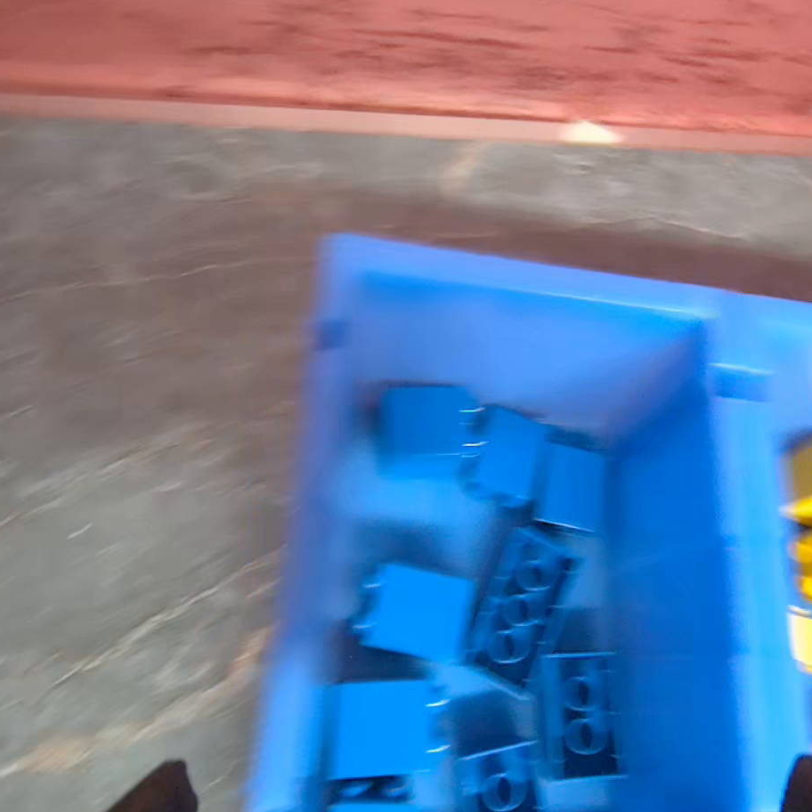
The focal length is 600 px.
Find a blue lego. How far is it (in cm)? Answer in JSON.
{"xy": [414, 620], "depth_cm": 25.1}
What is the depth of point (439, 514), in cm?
29.8
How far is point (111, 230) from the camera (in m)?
0.313
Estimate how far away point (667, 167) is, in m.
0.393
